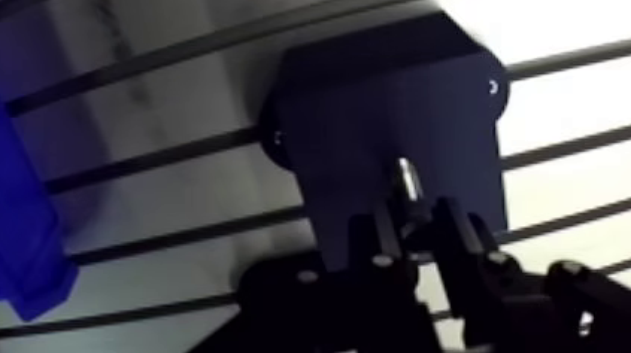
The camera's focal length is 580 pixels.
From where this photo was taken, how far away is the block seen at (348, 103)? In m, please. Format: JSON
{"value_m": 0.195}
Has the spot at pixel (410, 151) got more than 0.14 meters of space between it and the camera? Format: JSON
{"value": true}
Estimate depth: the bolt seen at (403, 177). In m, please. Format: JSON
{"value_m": 0.195}
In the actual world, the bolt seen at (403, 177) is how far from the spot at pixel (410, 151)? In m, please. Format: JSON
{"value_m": 0.013}
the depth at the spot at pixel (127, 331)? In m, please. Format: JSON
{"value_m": 0.350}
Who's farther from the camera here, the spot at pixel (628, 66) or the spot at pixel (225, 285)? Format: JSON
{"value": "spot at pixel (225, 285)"}
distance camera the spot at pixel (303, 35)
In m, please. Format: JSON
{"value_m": 0.252}
